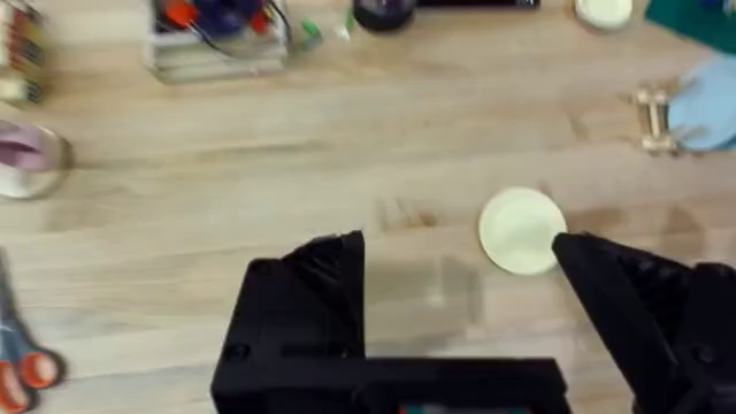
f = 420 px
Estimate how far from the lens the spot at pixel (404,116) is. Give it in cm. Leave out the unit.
58.8
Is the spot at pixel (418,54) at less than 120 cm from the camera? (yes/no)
Yes.
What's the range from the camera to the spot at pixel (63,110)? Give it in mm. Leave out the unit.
583
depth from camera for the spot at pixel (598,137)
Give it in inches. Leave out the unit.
23.0
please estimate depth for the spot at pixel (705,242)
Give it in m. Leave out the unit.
0.556
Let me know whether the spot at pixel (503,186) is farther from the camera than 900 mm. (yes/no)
No.
